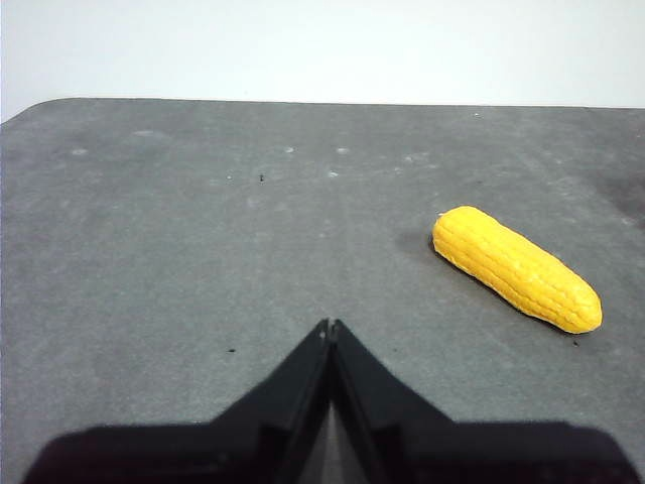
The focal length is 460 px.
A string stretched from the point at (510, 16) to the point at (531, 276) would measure 20.3 inches.
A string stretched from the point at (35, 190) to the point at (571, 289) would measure 18.6 inches.
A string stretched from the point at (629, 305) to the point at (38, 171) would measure 21.8 inches.
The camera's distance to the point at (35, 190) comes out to 17.6 inches.
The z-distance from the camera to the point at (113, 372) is 10.4 inches.
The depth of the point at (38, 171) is 19.0 inches.
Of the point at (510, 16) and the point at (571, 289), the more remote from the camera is the point at (510, 16).
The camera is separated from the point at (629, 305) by 12.9 inches.
